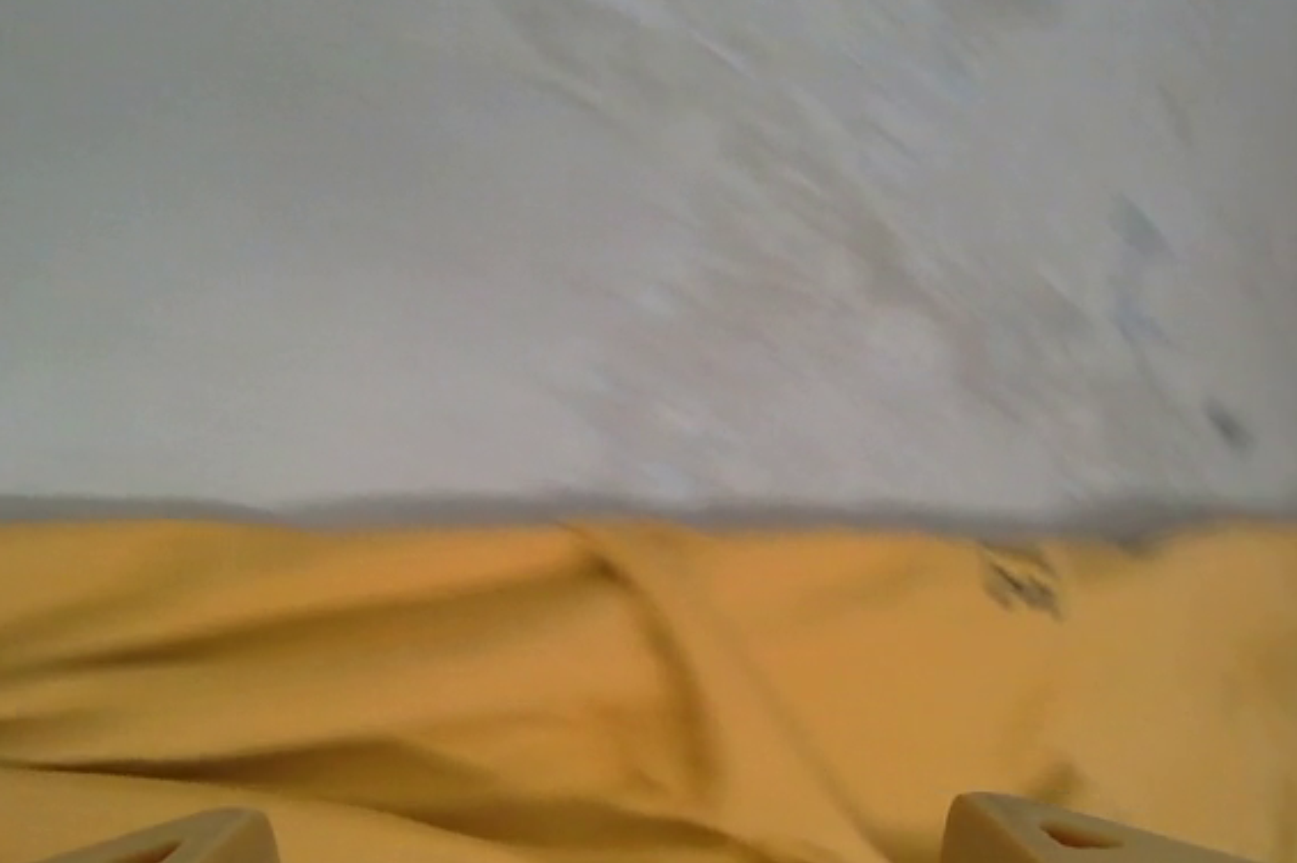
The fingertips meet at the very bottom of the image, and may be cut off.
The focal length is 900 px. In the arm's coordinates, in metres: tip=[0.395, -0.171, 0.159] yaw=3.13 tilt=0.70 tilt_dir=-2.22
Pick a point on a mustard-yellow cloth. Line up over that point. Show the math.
Mustard-yellow cloth: at (607, 788)
Where the gripper would land: (348, 699)
Offset right in the image: about 0.068 m
Offset up in the image: about -0.026 m
Image right, in the arm's axes = (cos(yaw), sin(yaw)) = (cos(3.13), sin(3.13)) = (-1.000, 0.012)
Image up, in the arm's axes = (-sin(yaw), cos(yaw)) = (-0.012, -1.000)
Move = offset right * image right + offset up * image up = 0.068 * (-1.000, 0.012) + (-0.026) * (-0.012, -1.000) = (-0.068, 0.027) m
Target = tip + move = (0.395, -0.171) + (-0.068, 0.027) = (0.327, -0.144) m
Length of the move = sqrt((-0.068)^2 + 0.027^2) = 0.073 m
Lined up to begin with (within 0.02 m)? 0.073 >= 0.02, so no
